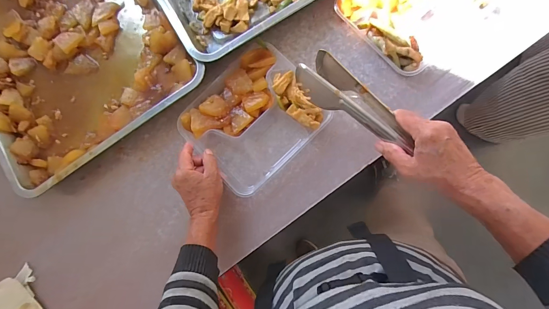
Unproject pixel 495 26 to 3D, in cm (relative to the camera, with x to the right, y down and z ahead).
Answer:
(34.8, -20.3, 46.2)

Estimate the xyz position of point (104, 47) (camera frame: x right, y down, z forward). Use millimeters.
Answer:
(-323, -202, 555)

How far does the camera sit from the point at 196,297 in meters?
0.353

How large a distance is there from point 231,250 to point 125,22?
1.548ft

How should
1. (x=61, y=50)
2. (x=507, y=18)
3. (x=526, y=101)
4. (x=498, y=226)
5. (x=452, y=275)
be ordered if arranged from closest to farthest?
1. (x=498, y=226)
2. (x=452, y=275)
3. (x=507, y=18)
4. (x=61, y=50)
5. (x=526, y=101)

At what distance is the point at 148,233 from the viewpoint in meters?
0.501

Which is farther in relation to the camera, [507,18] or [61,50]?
[61,50]

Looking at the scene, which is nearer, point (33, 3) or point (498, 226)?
point (498, 226)

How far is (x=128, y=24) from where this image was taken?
56.3cm

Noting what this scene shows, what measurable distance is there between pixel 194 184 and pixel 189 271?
11.9 centimetres

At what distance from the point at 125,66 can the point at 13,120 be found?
226mm

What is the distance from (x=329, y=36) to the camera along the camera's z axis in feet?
1.666

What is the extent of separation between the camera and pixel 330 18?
510 mm

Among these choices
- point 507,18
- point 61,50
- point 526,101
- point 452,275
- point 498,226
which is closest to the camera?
point 498,226

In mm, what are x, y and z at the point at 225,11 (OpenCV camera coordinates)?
(-83, -242, 495)

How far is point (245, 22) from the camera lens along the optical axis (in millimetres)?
509

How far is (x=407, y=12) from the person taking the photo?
470mm

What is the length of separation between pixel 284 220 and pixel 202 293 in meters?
0.169

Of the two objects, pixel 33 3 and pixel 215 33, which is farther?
pixel 33 3

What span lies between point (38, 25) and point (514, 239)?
0.827 meters

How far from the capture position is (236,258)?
0.480 metres

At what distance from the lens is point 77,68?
22.00 inches

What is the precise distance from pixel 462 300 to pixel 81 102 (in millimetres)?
638
